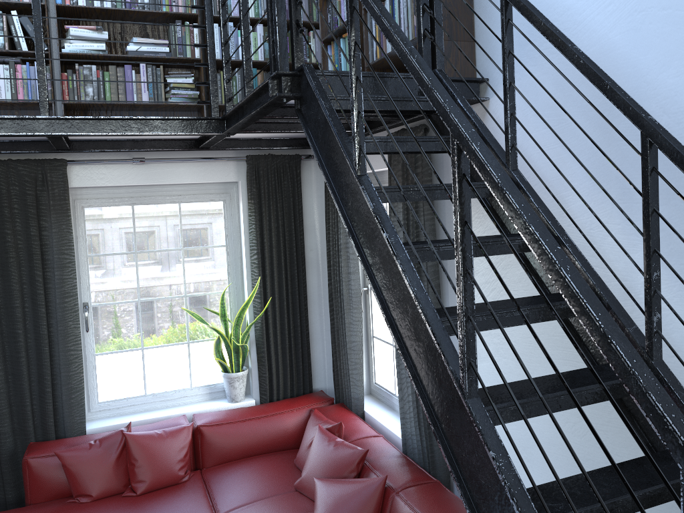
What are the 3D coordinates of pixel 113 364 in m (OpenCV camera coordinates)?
(-1.59, 0.92, 4.14)

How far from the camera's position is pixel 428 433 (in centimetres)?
305

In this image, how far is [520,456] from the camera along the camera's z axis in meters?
1.17

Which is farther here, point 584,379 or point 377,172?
point 377,172

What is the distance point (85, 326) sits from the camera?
3.98 meters

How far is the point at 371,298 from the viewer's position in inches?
165

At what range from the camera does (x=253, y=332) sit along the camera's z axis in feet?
14.3

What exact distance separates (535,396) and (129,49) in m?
3.32

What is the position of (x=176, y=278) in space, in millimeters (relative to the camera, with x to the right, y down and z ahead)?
(-1198, 328, 4272)

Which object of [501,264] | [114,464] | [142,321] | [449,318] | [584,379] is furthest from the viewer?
[142,321]

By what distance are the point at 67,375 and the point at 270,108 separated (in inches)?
95.1

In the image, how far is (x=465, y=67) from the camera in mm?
2614

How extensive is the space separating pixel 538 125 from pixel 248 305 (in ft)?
7.99

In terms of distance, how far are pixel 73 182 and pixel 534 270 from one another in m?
3.11

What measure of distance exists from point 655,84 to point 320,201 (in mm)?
2941

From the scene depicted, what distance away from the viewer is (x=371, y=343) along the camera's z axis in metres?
4.23

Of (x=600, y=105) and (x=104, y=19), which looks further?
(x=104, y=19)

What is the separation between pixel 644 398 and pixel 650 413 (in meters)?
0.02

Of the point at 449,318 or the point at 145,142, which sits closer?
the point at 449,318

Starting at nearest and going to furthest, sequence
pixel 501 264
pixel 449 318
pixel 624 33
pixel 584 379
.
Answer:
pixel 449 318 → pixel 584 379 → pixel 624 33 → pixel 501 264

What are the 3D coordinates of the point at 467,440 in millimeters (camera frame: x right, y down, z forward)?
(284, 469, 1336)

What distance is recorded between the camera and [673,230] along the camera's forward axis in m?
1.45

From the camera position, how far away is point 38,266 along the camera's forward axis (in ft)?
12.1
